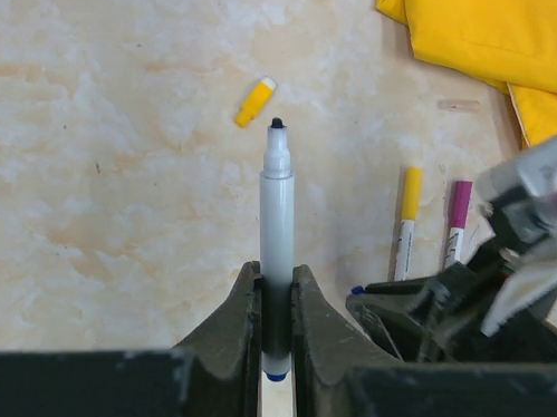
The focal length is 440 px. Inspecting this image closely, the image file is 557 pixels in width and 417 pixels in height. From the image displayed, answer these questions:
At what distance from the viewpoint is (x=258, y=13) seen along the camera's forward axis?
333mm

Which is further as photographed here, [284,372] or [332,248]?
[332,248]

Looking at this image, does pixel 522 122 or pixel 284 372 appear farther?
pixel 522 122

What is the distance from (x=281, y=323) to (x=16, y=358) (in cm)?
9.5

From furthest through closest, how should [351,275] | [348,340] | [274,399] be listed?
[351,275], [274,399], [348,340]

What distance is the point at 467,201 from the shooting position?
350 mm

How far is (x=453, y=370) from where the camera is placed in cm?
3.4

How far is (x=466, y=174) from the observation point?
36.4 cm

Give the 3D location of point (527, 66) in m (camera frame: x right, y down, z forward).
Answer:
(0.198, -0.113, 0.346)

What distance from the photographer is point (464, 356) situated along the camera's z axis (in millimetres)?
189

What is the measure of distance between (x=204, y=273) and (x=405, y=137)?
192 mm

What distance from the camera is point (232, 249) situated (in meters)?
0.31

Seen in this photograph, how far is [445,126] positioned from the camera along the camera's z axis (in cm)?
36.5

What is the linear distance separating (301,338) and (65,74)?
276 mm

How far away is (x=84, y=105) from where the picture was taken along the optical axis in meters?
0.29

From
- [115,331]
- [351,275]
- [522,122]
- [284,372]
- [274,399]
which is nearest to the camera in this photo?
[284,372]

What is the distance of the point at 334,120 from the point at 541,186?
199 mm

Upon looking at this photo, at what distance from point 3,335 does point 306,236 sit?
208 mm

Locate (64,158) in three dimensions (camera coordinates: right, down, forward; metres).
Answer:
(-0.141, -0.033, 0.286)

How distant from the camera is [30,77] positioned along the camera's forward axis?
0.941 feet

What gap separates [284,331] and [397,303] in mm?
135

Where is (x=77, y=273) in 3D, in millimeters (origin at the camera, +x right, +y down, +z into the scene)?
(-130, 42, 281)

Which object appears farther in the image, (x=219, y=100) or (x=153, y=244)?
(x=219, y=100)
